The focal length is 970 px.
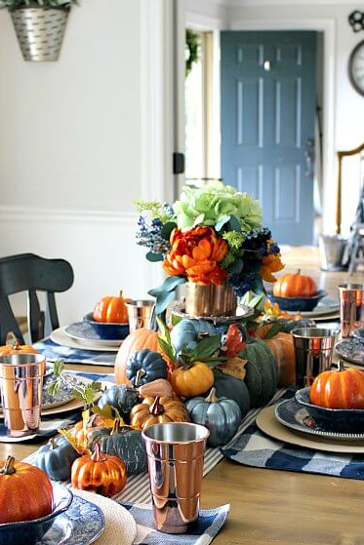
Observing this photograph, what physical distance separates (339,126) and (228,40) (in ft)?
5.33

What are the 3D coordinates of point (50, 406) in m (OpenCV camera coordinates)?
(-0.25, 0.26, 1.86)

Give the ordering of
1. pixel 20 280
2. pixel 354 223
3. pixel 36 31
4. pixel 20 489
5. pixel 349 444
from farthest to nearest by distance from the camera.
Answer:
pixel 354 223 > pixel 36 31 > pixel 20 280 > pixel 349 444 > pixel 20 489

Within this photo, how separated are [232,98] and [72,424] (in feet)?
29.3

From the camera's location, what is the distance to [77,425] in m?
1.53

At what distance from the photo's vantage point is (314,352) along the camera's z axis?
6.44 feet

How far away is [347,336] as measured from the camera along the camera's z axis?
239 centimetres

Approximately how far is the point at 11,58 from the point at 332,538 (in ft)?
12.1

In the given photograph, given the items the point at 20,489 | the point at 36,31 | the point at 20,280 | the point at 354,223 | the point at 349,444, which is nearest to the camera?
the point at 20,489

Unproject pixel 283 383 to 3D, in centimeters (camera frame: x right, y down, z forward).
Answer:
(22, 24, 208)

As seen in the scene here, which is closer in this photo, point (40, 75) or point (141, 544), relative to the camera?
point (141, 544)

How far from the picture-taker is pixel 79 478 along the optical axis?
1.40m

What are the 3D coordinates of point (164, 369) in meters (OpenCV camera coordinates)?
(-0.03, 0.17, 1.67)

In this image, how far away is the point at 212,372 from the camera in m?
1.71

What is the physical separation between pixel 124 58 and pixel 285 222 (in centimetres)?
628

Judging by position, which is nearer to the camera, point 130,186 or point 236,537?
point 236,537

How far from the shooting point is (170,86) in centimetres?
439

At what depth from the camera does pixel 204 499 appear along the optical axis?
4.63 feet

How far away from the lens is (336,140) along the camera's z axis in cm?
1100

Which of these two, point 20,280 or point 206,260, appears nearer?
point 206,260

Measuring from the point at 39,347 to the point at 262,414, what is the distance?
853mm

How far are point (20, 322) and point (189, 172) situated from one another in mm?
6719

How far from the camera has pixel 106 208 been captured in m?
4.50
